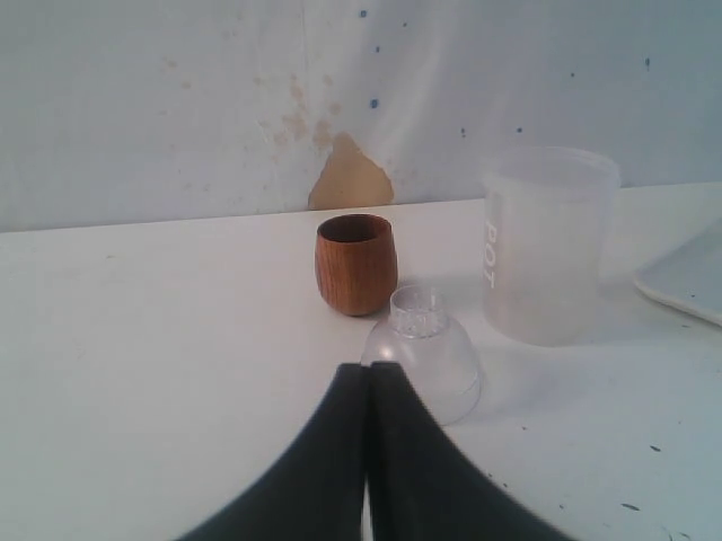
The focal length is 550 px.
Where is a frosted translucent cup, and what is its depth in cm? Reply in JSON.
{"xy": [549, 194], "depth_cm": 39.3}
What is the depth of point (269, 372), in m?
0.441
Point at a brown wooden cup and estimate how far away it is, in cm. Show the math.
Location: (357, 273)
Opposite edges: (352, 214), (359, 314)
Span in the image = sqrt((359 - 352)^2 + (314 - 214)^2) = 100 px
True span ≈ 9.5 cm
Depth = focal length * true span / span in the image = 550 * 9.5 / 100 = 52.2 cm
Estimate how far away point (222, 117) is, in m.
0.698
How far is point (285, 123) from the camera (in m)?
0.709
